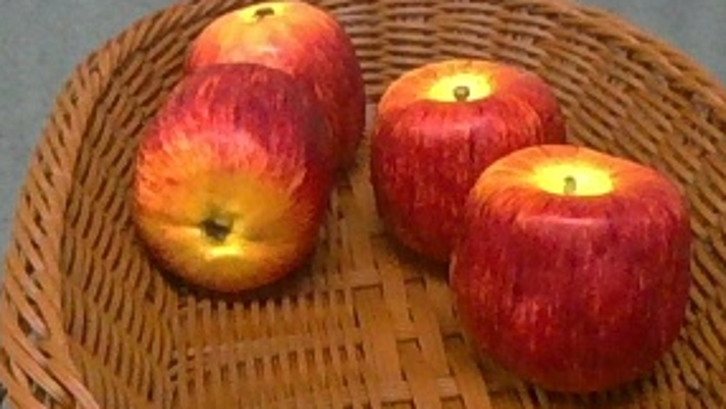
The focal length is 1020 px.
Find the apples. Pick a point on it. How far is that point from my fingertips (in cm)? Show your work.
Where the fingertips would meet: pixel (402, 376), depth ~ 10.2 cm
Apples: pixel (569, 265), depth ~ 27.4 cm
Forward = object depth - fingertip depth = 27.4 - 10.2 = 17.2 cm
Right of the fingertips ~ 6.0 cm
Down from the fingertips ~ 0.6 cm
Straight-line distance = sqrt(forward**2 + right**2 + down**2) = sqrt(17.2**2 + 6.0**2 + 0.6**2) = 18.2 cm
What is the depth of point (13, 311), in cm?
24.7
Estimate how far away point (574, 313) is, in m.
0.28
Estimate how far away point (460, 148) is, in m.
0.33
